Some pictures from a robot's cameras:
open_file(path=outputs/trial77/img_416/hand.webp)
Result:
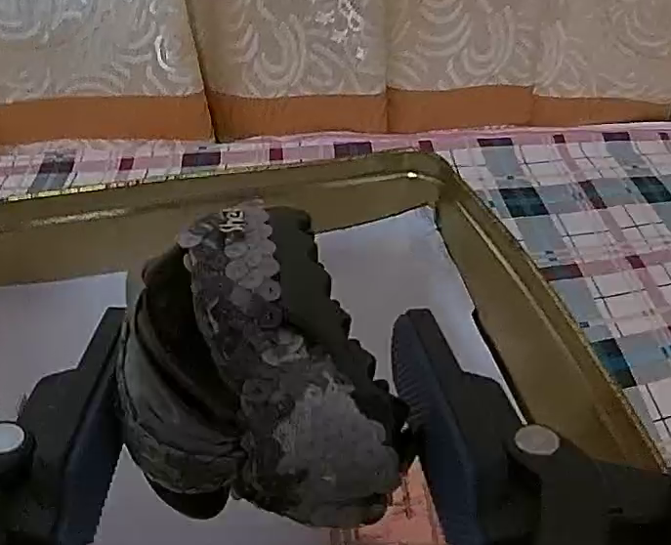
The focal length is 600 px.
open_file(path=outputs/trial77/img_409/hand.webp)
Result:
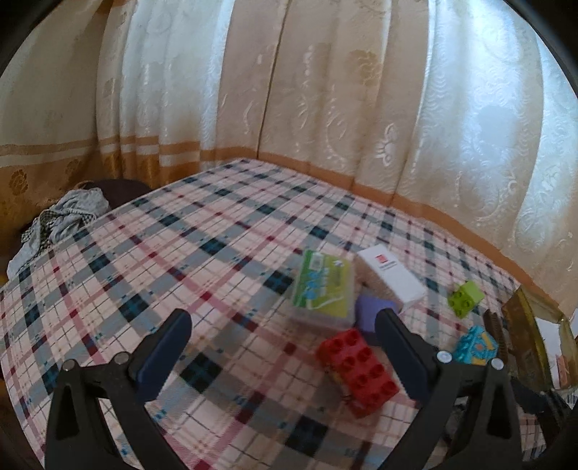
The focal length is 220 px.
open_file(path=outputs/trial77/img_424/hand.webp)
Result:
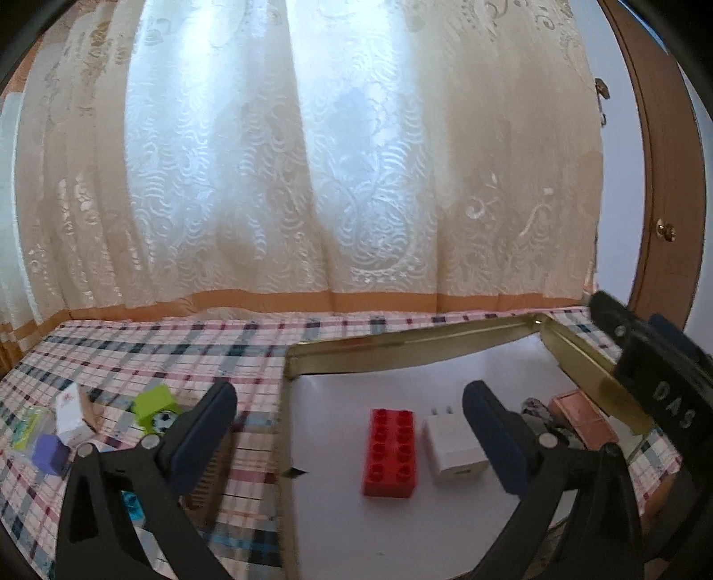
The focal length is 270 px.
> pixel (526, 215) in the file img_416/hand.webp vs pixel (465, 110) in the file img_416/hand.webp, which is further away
Pixel (465, 110) in the file img_416/hand.webp.
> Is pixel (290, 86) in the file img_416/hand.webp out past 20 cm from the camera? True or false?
True.
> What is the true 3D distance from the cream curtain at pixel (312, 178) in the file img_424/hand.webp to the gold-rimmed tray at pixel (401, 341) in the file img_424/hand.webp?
~21.3 cm.
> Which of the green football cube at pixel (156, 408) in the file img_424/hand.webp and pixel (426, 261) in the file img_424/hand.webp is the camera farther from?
Pixel (426, 261) in the file img_424/hand.webp.
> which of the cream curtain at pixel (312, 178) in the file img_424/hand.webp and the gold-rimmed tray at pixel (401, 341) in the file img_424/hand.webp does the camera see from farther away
The cream curtain.
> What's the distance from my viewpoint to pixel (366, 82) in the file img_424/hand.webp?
~23.4 cm.
